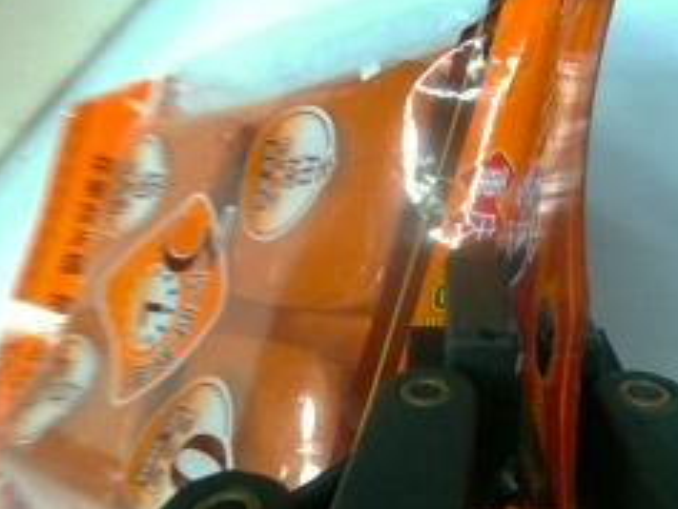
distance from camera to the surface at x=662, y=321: 6 in
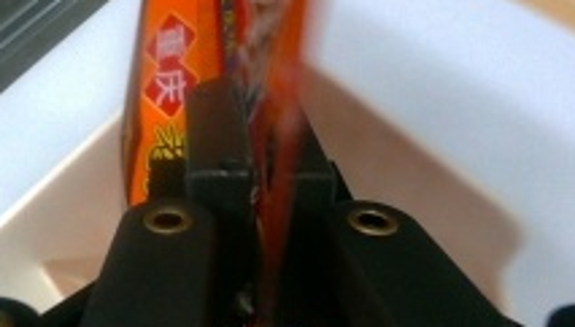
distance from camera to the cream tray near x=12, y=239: 8 in
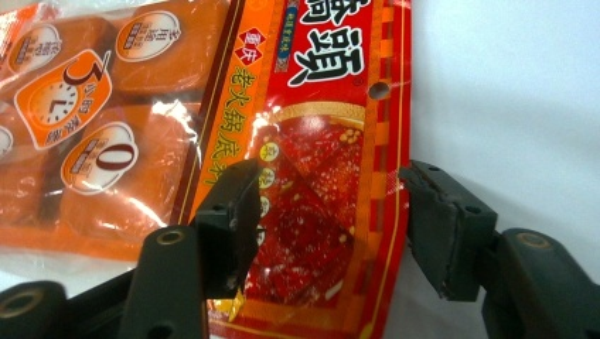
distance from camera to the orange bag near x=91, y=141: 6 in
